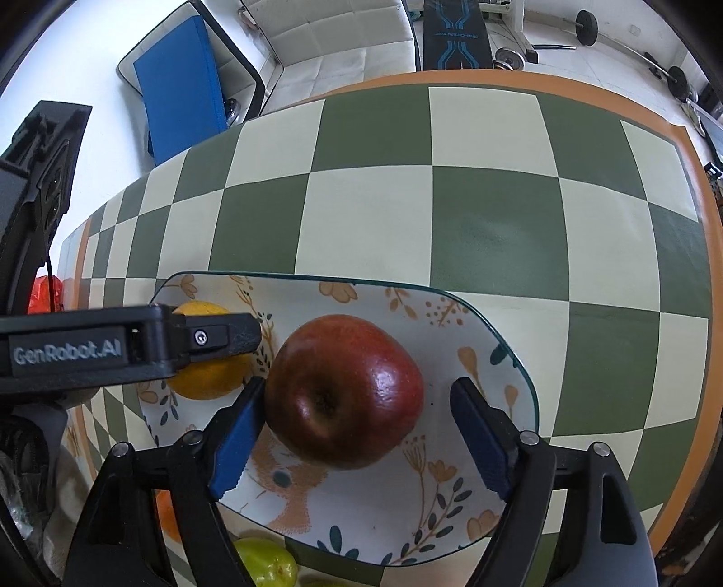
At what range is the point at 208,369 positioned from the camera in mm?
118

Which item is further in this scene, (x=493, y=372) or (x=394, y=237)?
(x=394, y=237)

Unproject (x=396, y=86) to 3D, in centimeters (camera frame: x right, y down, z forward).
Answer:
(2.7, -16.0, 15.6)

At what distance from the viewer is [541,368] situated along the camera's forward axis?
0.120 metres

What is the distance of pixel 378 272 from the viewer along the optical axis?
150 mm

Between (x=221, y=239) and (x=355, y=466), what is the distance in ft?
0.580

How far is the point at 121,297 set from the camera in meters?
0.235

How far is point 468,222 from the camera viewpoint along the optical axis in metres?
0.137

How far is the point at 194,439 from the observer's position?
0.227 feet

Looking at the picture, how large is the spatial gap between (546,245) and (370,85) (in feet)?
0.576

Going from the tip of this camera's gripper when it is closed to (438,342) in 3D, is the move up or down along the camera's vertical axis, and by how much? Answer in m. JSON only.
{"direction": "up", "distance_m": 0.020}

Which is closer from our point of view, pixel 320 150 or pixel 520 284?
pixel 520 284

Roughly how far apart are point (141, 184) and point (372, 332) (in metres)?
0.360

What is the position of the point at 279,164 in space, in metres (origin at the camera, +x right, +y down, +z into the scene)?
(-0.058, -0.102, 0.177)

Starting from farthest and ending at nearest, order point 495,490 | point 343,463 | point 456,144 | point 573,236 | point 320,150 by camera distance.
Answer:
1. point 320,150
2. point 456,144
3. point 573,236
4. point 343,463
5. point 495,490

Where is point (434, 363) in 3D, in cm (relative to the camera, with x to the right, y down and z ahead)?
(3.5, 2.7, 12.5)

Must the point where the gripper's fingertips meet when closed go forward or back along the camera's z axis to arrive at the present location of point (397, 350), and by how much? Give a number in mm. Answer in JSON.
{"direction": "back", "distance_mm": 34}

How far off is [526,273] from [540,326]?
29 mm

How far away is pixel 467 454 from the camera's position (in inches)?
4.63

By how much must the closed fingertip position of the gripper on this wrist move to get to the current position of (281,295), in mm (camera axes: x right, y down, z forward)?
(-42, -42, 12)

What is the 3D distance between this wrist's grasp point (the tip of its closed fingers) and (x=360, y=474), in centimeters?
5.8

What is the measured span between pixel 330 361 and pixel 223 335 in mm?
47

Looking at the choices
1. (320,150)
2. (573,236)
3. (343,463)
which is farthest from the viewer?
(320,150)

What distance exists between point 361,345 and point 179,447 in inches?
2.73

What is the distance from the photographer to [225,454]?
68 mm

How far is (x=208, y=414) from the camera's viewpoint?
170 millimetres

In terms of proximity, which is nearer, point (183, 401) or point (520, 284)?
point (520, 284)
